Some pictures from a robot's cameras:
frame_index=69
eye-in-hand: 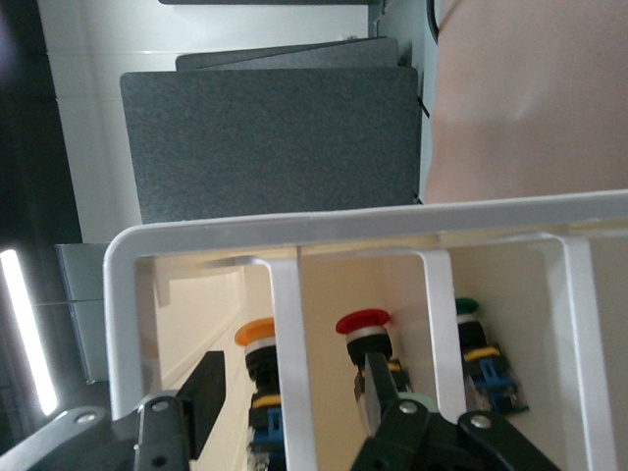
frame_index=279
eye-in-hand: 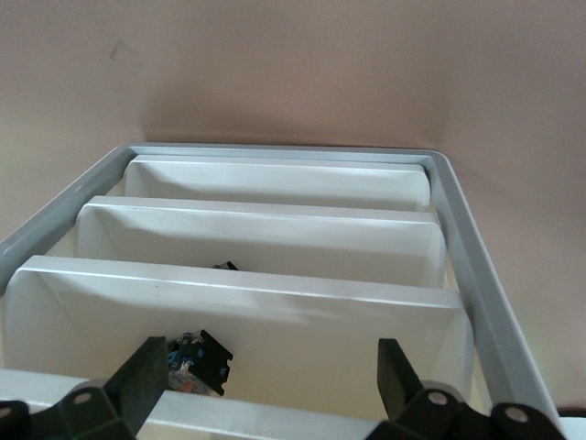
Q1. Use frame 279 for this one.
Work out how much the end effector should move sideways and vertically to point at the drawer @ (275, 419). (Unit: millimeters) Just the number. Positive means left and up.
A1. [-2, -19]

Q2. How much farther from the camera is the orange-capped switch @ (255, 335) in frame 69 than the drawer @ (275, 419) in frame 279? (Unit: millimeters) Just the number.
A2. 76

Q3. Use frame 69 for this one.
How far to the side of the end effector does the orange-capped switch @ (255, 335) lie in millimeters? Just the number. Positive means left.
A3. +26

